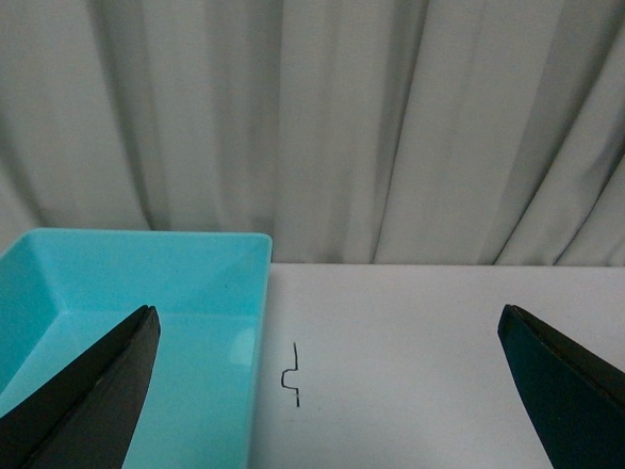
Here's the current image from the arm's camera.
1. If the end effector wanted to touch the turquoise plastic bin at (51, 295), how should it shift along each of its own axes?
left 0.252 meters / down 0.222 meters / forward 0.267 meters
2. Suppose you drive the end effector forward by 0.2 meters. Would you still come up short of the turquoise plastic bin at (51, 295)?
yep
